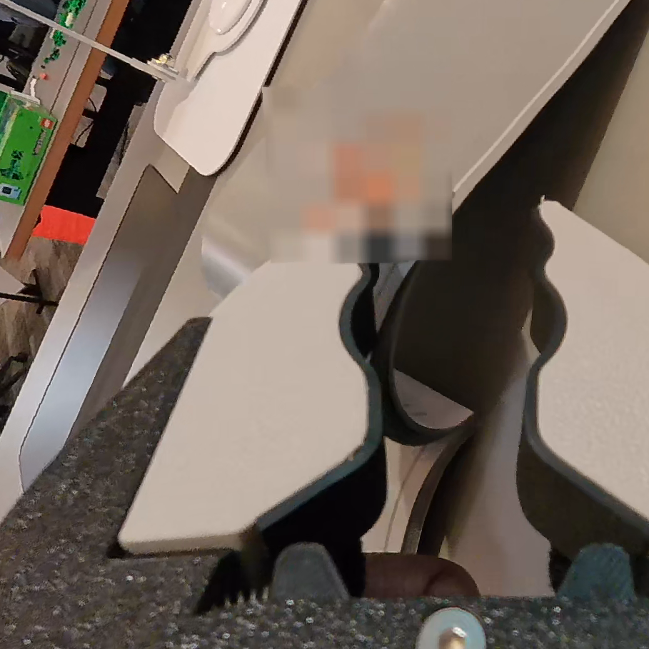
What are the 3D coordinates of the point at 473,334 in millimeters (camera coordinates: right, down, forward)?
(48, 3, 175)

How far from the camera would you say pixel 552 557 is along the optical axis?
14.2 cm

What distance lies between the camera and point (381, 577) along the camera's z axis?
0.119 metres

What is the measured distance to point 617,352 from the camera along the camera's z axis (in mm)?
79

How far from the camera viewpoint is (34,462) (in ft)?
1.643

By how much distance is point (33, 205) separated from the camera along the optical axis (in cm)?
153.8

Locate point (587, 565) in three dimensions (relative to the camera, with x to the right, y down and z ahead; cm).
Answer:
(2.7, 2.5, 5.8)

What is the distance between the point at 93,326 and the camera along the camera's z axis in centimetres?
47.1

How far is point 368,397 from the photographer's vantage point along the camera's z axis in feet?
0.266

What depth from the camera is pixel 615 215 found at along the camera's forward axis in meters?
0.140

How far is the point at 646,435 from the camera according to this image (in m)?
0.068
